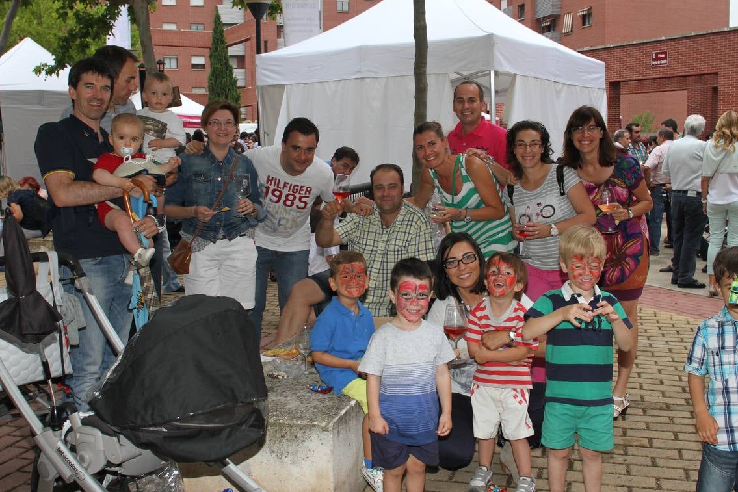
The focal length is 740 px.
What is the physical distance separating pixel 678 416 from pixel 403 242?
2.39 m

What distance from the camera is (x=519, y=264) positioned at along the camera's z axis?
4.24m

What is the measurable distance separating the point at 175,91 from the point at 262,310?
2.12 metres

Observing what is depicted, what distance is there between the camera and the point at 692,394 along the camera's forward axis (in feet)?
10.8

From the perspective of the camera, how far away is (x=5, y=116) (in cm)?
1789

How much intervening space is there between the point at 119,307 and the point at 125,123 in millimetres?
1048

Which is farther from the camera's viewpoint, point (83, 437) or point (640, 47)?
point (640, 47)

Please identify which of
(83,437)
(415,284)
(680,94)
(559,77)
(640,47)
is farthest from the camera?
(680,94)

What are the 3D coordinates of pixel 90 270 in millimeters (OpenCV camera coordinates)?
(-1525, 131, 4133)

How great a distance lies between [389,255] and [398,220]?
25cm

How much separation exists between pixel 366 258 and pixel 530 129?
1413 millimetres

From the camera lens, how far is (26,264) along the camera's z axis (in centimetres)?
346

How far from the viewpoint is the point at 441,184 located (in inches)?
207

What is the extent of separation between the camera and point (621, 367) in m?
5.15

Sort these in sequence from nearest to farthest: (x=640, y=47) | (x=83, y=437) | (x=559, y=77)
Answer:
(x=83, y=437) < (x=559, y=77) < (x=640, y=47)

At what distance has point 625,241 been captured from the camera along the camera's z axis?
5.01 metres

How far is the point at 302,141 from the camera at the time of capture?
547 cm

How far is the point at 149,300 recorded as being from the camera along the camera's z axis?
455 centimetres

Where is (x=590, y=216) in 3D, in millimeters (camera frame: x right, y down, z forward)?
(1446, -195, 4801)

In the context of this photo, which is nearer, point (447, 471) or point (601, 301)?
point (601, 301)

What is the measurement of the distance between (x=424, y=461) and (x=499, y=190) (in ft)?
6.85

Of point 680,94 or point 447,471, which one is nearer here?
point 447,471

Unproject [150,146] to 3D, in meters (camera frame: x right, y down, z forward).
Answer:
(-1.57, -0.72, 5.39)
